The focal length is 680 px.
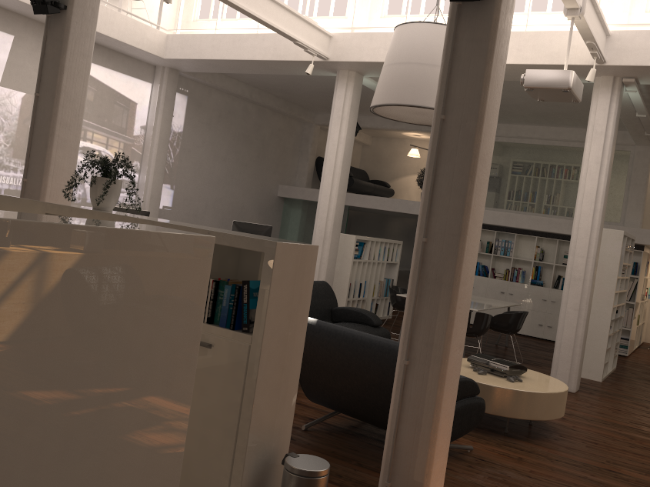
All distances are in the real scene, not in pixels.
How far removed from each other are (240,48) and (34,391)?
36.8ft

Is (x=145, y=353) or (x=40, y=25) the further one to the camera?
(x=40, y=25)

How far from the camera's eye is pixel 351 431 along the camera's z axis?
7048 millimetres

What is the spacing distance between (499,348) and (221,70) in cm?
839

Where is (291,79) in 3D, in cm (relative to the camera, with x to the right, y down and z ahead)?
(-79, -391, 1622)

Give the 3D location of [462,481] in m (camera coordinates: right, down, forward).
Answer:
(1.22, 2.10, 6.04)

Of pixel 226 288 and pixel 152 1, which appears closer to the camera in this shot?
pixel 226 288

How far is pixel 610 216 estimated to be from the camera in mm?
16551

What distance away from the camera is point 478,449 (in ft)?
23.1

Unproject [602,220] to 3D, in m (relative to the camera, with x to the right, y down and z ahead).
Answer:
(4.41, -0.37, 10.72)

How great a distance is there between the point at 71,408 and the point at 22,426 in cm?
25

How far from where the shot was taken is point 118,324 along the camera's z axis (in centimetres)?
339

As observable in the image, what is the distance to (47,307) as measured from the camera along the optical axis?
3.02 m

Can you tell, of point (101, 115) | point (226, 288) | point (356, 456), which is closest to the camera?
point (226, 288)

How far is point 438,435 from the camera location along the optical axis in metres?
5.18

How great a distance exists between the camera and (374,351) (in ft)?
19.9

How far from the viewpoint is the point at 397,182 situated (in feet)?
77.4

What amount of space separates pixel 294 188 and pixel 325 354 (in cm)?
1378

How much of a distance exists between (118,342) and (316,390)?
11.8 feet

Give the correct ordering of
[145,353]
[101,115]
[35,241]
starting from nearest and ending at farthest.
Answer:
[35,241] < [145,353] < [101,115]

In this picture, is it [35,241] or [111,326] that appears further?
[111,326]

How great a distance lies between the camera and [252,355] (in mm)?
4525

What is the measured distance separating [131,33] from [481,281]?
10.2 metres
